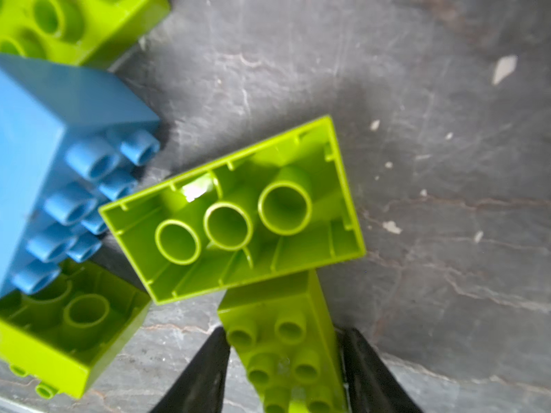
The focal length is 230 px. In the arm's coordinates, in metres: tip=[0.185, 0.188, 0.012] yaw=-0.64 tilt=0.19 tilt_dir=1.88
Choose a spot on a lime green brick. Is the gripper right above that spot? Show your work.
Lime green brick: pixel (284, 357)
Going straight down, the gripper lands at: (284, 338)
Offset right in the picture ≈ 0.003 m
Offset up in the picture ≈ 0.011 m (as if seen from straight overhead; perspective puts the point's pixel below the landing spot)
Picture right, in the arm's axes = (cos(yaw), sin(yaw)) = (cos(-0.64), sin(-0.64)) = (0.802, -0.597)
Picture up, in the arm's axes = (-sin(yaw), cos(yaw)) = (0.597, 0.802)
Move = offset right × picture right + offset up × picture up = 0.003 × (0.802, -0.597) + 0.011 × (0.597, 0.802) = (0.009, 0.007) m
Goal = tip + move = (0.185, 0.188) + (0.009, 0.007) = (0.194, 0.195) m
Length of the move = √(0.009² + 0.007²) = 0.011 m
Lined up (within 0.02 m)? 0.011 < 0.02, so yes
